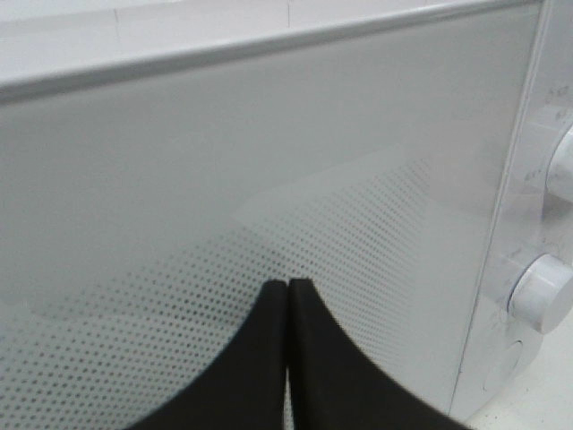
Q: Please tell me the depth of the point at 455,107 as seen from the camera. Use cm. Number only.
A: 16.0
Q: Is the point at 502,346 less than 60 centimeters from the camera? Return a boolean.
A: True
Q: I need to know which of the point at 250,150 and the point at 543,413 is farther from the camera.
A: point at 543,413
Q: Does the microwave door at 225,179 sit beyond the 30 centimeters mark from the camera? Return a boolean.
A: False
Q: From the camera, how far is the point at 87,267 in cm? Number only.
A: 9.8
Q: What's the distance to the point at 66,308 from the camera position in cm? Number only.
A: 9.8
